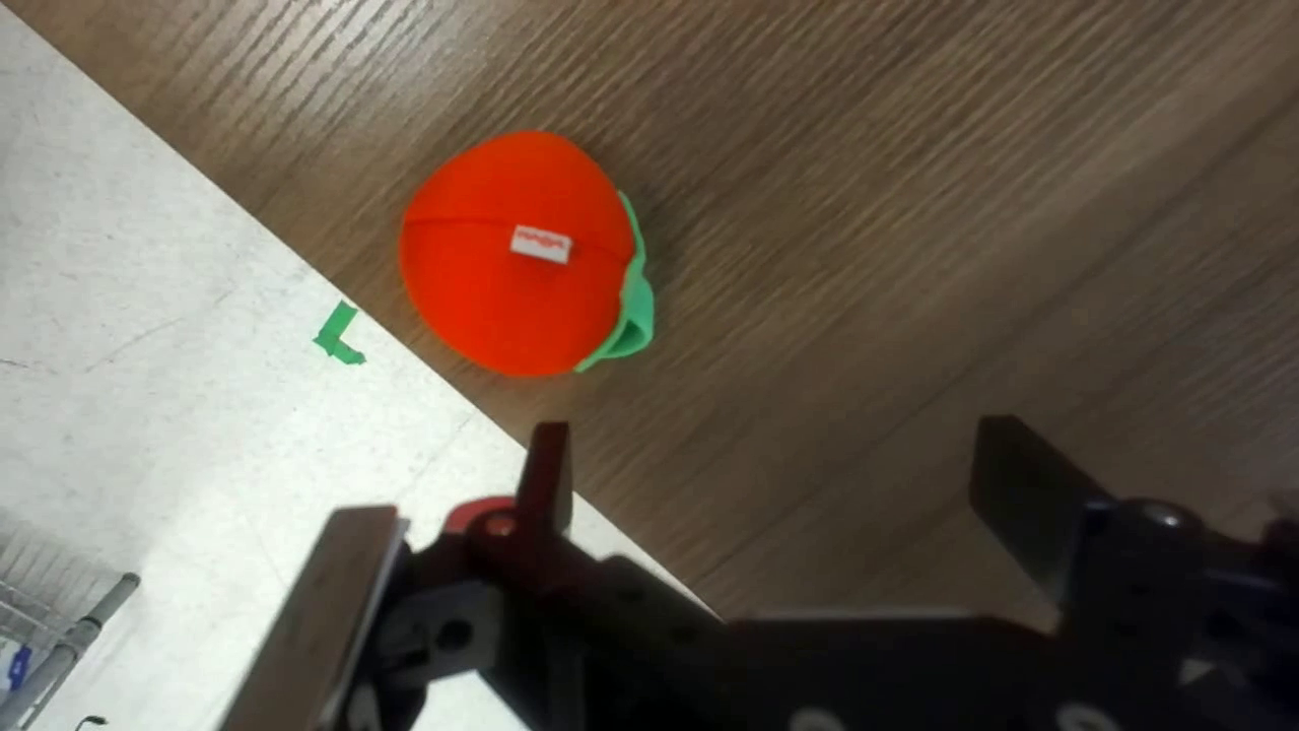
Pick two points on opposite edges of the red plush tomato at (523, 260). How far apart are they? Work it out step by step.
Physical span ≈ 5.1 cm
Opposite edges: (484, 142), (561, 373)
Span in the image = √((561 - 484)² + (373 - 142)²) = 243 px
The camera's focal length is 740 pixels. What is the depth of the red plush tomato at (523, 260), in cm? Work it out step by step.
Distance = focal length · physical span / span in the image = 740 · 5.1 / 243 = 15.5 cm
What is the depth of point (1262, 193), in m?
0.188
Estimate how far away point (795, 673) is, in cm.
7.9
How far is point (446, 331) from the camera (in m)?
0.157
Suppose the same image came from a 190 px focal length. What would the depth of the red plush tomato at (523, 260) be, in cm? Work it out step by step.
Distance = focal length · physical span / span in the image = 190 · 5.1 / 243 = 4.0 cm
